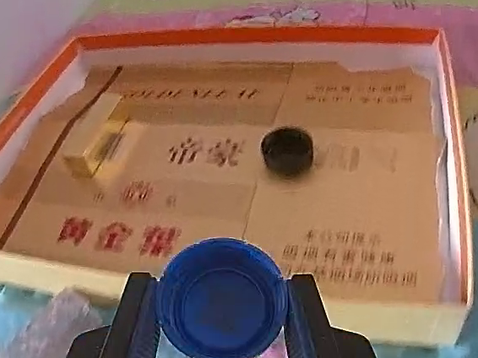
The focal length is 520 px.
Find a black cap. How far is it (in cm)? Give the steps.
Position in the image: (288, 149)
Opposite edges: (261, 152), (312, 152)
Size in pixels = 312 − 261 = 51 px
Real size ≈ 3.0 cm
Distance from the camera = focal length × real size / size in pixels = 520 × 3.0 / 51 = 30.6 cm
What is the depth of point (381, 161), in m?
0.29
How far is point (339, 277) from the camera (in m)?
0.24
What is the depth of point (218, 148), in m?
0.33
